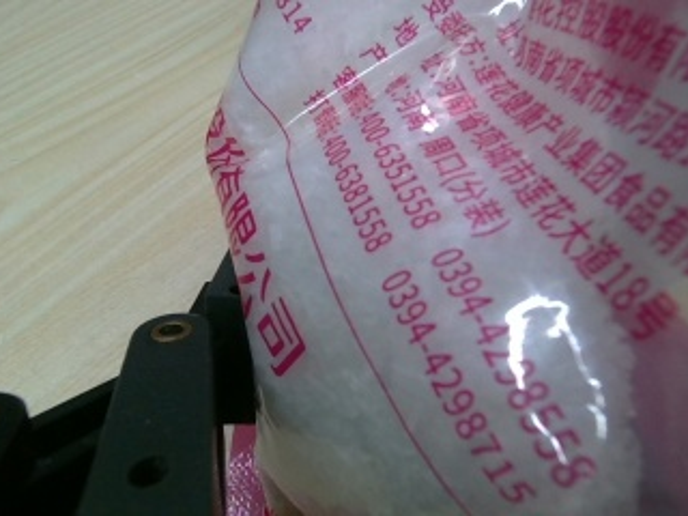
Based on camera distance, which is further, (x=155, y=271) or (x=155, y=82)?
(x=155, y=82)

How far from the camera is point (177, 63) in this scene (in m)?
0.199

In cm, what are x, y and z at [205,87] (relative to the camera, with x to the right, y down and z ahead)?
(-5.6, -7.0, 18.9)

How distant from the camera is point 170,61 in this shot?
0.200m

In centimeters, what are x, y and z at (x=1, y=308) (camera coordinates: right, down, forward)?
(-10.1, 1.5, 13.5)

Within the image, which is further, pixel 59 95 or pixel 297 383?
pixel 59 95

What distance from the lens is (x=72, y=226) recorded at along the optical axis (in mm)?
151

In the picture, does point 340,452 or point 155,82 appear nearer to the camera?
point 340,452

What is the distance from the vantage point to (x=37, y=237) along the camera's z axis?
0.490 feet

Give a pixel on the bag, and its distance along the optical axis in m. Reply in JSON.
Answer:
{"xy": [486, 235], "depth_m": 0.066}

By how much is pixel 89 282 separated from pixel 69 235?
2.2 centimetres

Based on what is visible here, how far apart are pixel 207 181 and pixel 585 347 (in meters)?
0.133

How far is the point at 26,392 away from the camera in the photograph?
4.76 inches

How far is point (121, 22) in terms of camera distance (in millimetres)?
220

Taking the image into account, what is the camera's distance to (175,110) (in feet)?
0.595

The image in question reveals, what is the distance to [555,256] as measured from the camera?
0.201 ft

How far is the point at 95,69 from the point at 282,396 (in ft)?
0.623

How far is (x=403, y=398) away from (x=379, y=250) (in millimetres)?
22
